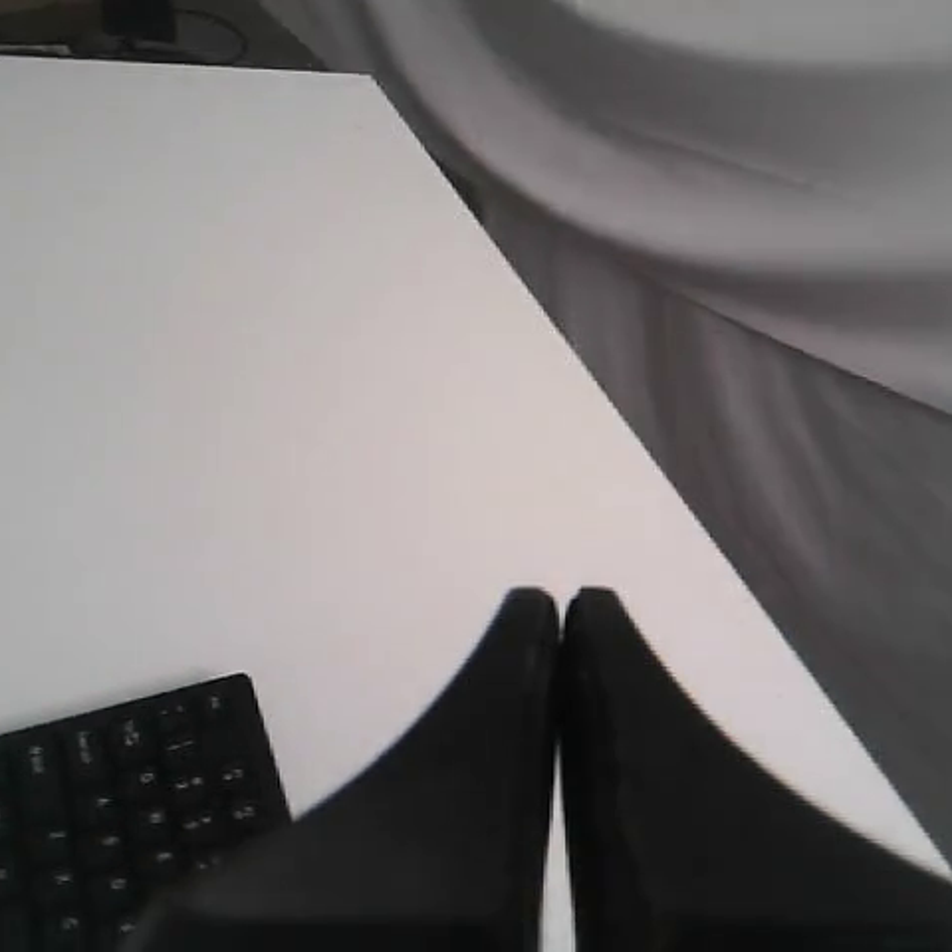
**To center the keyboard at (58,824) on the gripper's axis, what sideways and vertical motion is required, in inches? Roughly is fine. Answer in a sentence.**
In the tool frame, pointing the fingers straight at the keyboard at (58,824) calls for a shift of 8 in left and 9 in down.

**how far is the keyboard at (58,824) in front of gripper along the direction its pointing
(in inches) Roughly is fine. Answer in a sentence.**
Measured along the approach axis, the fingertips are short of the keyboard at (58,824) by 9 in.

